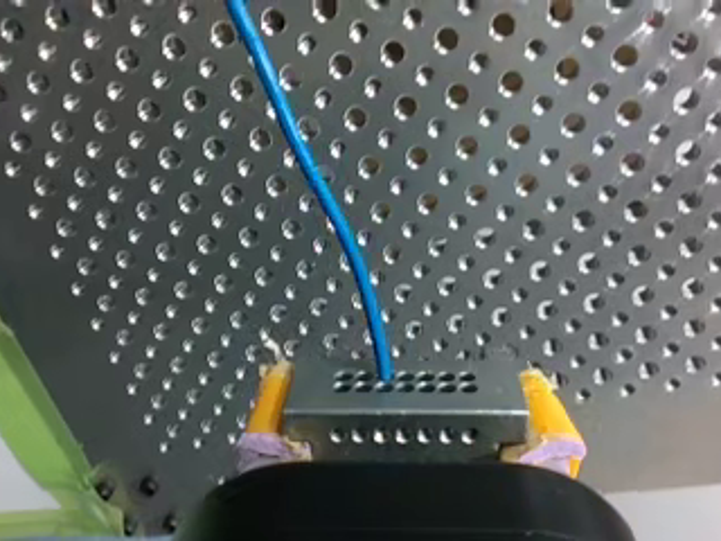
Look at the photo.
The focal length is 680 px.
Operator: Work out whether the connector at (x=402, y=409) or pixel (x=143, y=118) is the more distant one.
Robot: Pixel (x=143, y=118).
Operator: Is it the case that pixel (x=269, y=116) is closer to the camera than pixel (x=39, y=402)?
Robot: Yes.
